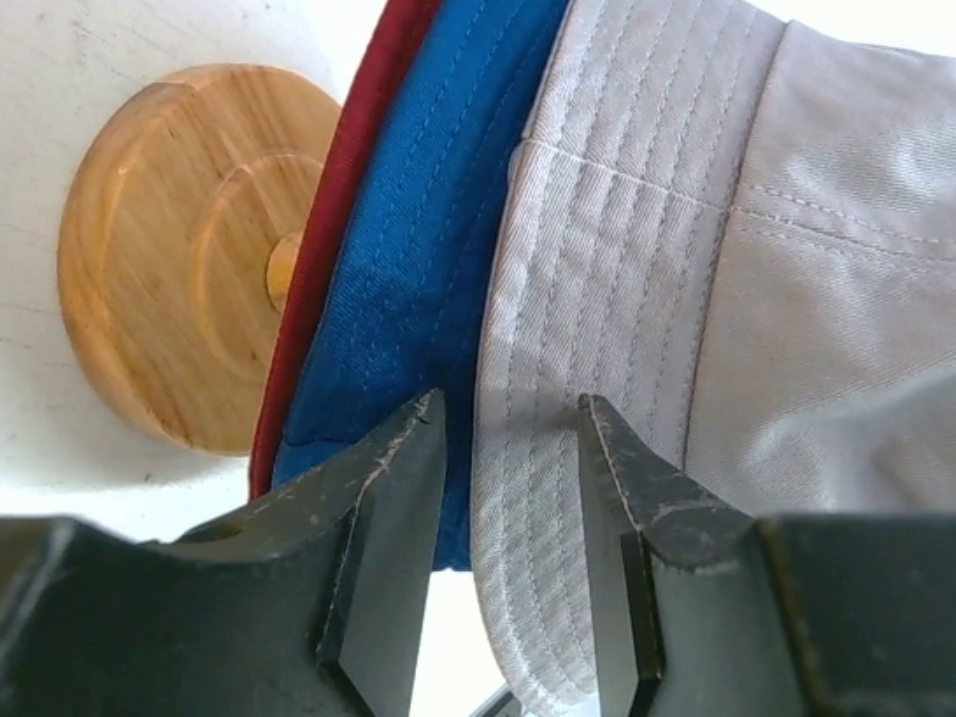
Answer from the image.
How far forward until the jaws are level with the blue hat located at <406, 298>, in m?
Moving straight along its axis, the tool tip reaches the level of the blue hat located at <406, 298> after 0.012 m.
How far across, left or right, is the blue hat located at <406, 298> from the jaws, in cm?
The side-to-side move that centers the gripper on the blue hat located at <406, 298> is 2.1 cm to the left.
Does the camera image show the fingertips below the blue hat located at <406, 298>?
Yes.
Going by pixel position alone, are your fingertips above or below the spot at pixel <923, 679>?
In the picture, the fingertips are above the spot at pixel <923, 679>.
